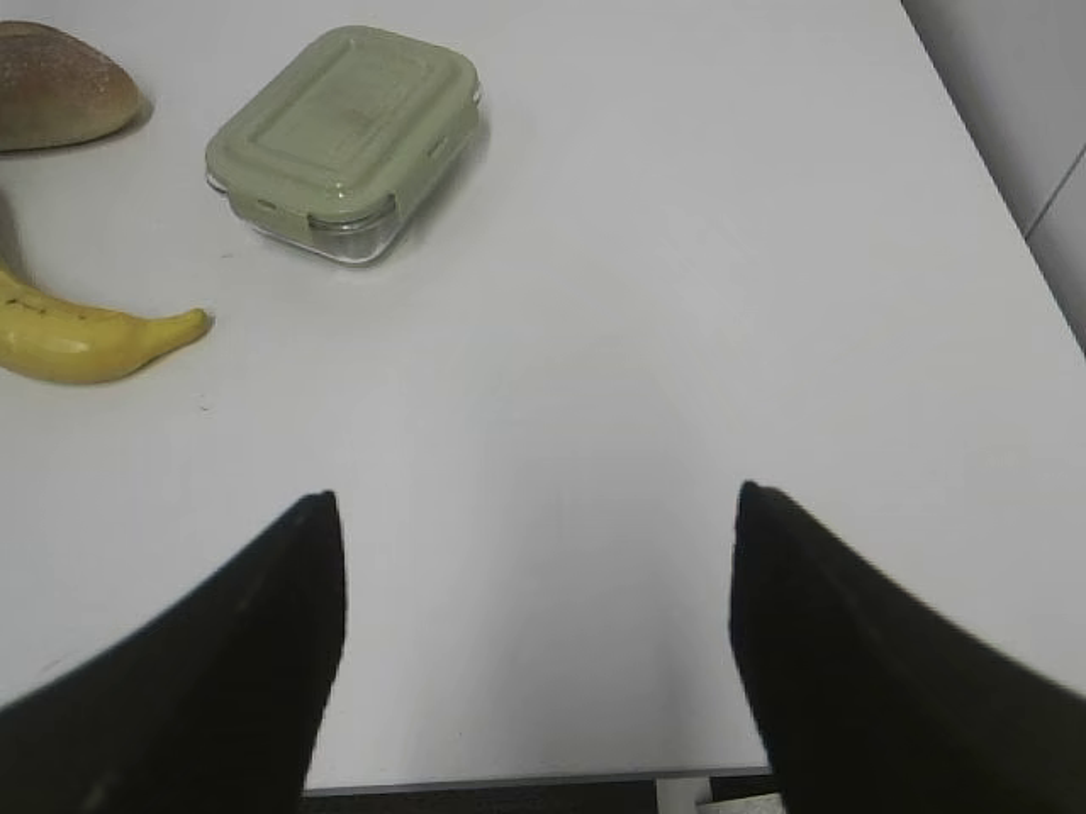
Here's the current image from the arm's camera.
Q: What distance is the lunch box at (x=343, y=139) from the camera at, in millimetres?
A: 420 mm
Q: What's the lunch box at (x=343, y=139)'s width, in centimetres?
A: 10.6 cm
